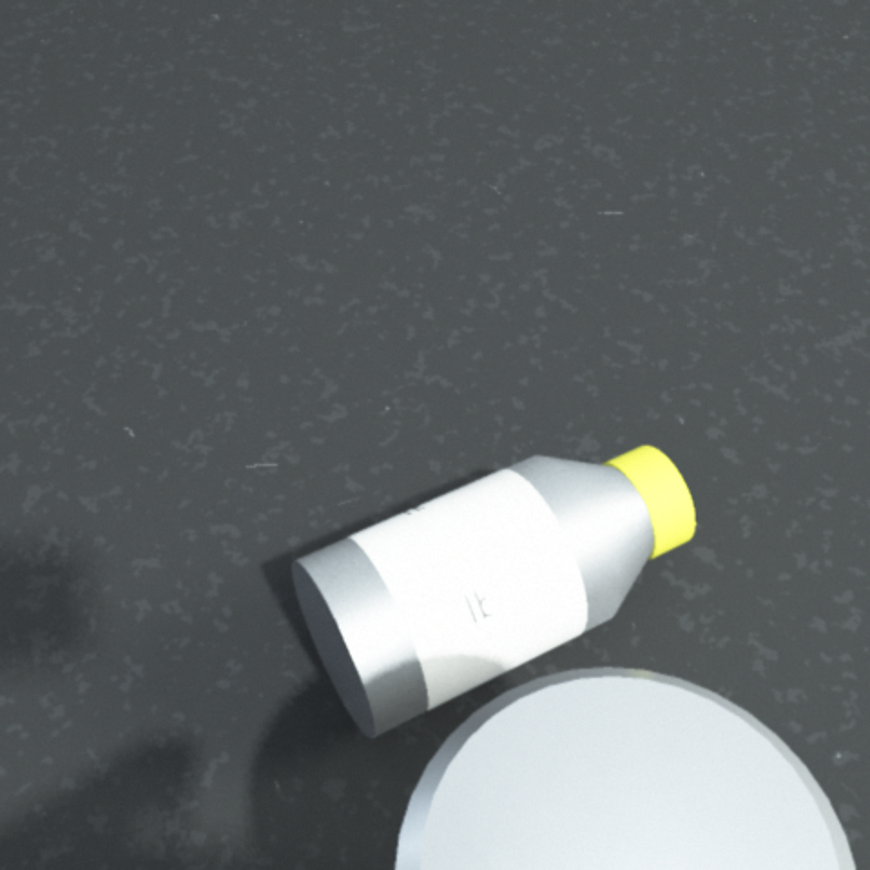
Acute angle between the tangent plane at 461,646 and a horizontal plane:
60°
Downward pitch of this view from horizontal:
51°
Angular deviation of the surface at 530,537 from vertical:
72°
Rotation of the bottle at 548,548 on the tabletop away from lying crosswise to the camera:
28°
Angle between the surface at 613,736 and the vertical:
90°
